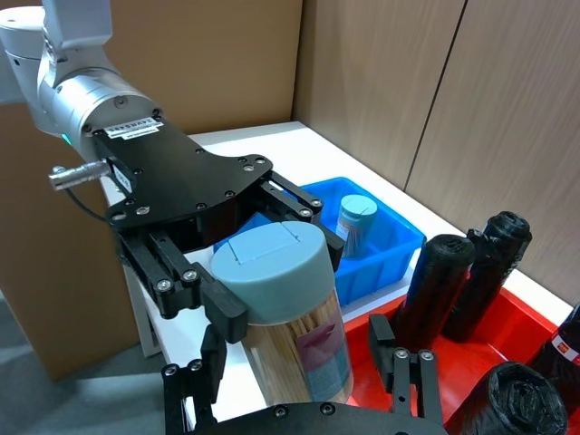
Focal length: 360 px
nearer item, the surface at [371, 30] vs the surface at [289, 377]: The surface at [289, 377].
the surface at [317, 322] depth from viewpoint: 139 mm.
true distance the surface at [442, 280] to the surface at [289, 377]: 191 mm.
